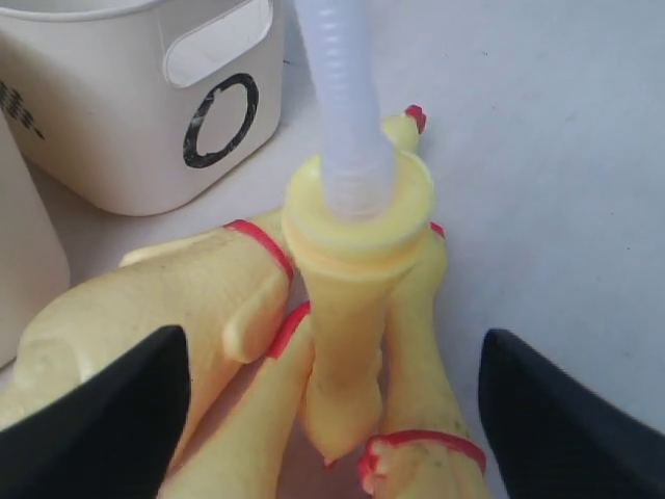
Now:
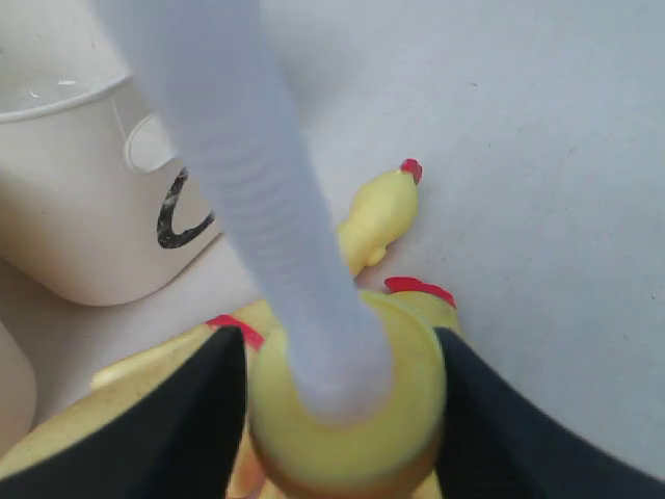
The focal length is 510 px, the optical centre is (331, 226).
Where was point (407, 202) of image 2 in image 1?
[409, 143]
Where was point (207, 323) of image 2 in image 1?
[223, 226]
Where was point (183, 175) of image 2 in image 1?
[210, 97]
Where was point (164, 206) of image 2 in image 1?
[191, 125]
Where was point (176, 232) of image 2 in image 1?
[199, 153]
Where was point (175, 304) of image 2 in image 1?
[193, 221]
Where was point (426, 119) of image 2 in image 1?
[435, 82]
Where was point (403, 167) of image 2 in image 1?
[408, 112]
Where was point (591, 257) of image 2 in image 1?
[575, 211]
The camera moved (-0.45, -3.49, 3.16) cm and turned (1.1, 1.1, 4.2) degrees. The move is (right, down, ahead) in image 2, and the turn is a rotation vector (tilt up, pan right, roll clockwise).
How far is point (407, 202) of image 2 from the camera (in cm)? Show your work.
Same point in image 1: (409, 143)
Lens distortion: small
Without the rotation = (409, 143) rotated by (-1.1, -1.1, -4.2) degrees = (393, 148)
Parallax in y = 148 - 202 = -54 px
Pixels from centre = 148 - 226 = -78 px
Depth = (focal length * move down - pixels from centre * move ahead) / parallax = (510 * (-3.49) - (-78) * 3.16) / (-54) = (-1779.9 - (-246.48)) / (-54) = -1533.42 / (-54) = 28.4 cm
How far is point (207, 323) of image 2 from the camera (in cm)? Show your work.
Same point in image 1: (223, 226)
Lens distortion: small
Without the rotation = (223, 226) rotated by (-1.1, -1.1, -4.2) degrees = (213, 244)
Parallax in y = 244 - 323 = -79 px
Pixels from centre = 244 - 226 = 18 px
Depth = (focal length * move down - pixels from centre * move ahead) / parallax = (510 * (-3.49) - 18 * 3.16) / (-79) = (-1779.9 - 56.88) / (-79) = -1836.78 / (-79) = 23.3 cm
